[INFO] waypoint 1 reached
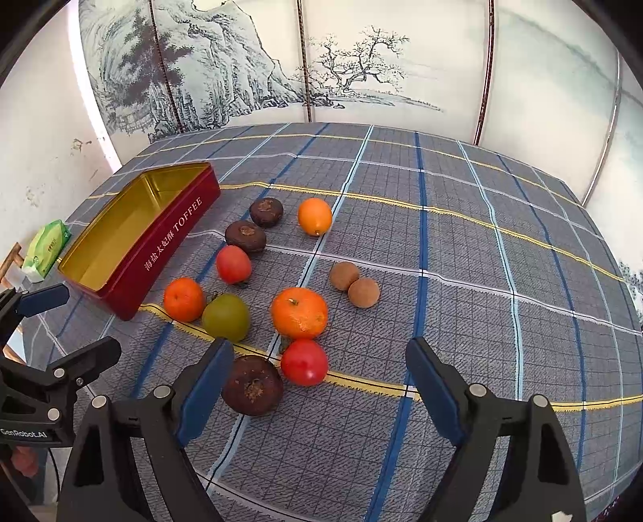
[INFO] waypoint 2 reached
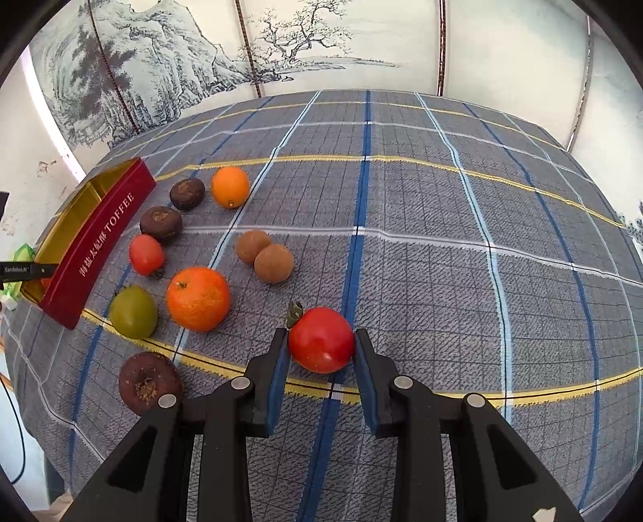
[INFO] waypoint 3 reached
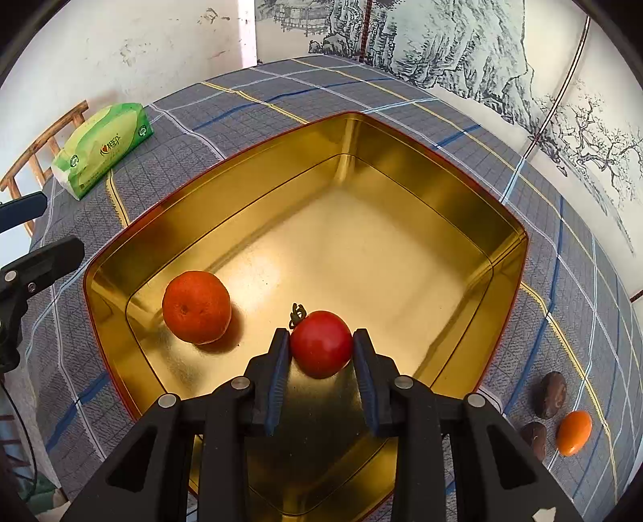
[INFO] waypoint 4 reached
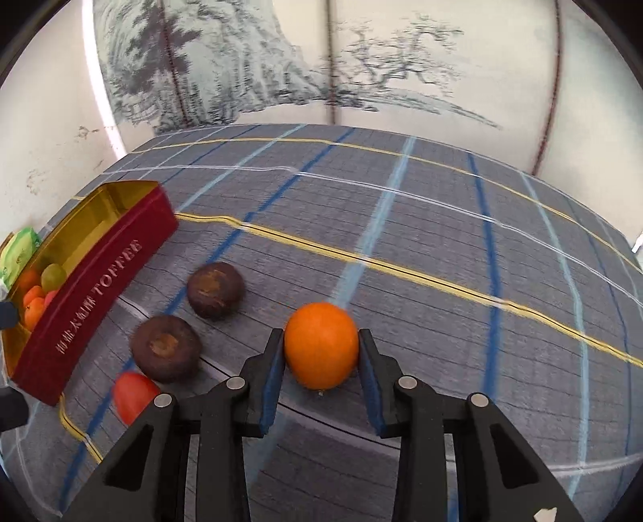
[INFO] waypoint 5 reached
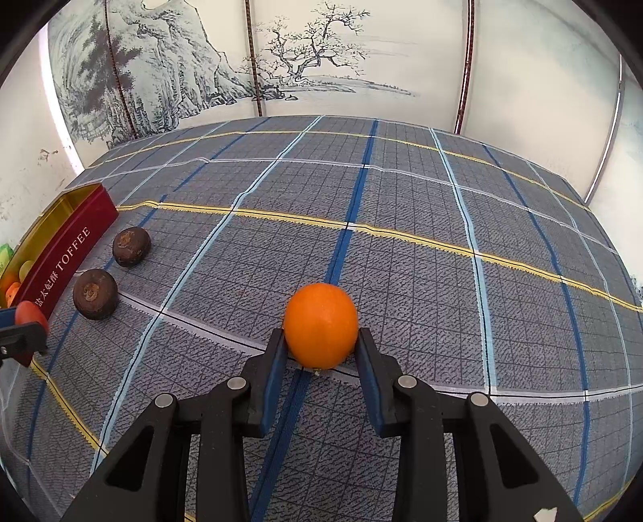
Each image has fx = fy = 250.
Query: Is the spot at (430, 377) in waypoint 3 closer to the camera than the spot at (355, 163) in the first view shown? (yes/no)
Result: yes
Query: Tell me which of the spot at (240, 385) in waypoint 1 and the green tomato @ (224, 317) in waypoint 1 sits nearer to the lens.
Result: the spot at (240, 385) in waypoint 1
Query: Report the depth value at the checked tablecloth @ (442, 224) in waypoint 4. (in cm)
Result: 20 cm
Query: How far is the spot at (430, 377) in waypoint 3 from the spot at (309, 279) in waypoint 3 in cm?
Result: 10 cm
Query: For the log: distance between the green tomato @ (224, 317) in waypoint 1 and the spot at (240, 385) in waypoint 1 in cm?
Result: 5 cm
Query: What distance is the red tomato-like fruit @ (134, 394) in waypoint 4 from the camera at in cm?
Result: 8 cm
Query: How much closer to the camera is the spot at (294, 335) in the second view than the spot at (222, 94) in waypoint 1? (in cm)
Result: 49 cm
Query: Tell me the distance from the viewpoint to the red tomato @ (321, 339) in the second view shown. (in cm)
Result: 10 cm
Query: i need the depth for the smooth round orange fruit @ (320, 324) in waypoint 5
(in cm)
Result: 10 cm
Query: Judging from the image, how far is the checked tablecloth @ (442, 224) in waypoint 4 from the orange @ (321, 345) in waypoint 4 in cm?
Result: 17 cm
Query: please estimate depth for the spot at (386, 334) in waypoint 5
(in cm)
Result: 13 cm
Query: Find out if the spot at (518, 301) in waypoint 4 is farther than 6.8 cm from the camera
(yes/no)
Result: yes
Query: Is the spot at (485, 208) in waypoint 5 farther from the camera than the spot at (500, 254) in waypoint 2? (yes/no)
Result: yes
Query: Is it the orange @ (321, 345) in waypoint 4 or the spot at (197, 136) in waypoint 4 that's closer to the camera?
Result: the orange @ (321, 345) in waypoint 4
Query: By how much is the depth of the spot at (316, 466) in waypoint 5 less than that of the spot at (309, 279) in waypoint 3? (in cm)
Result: 7 cm
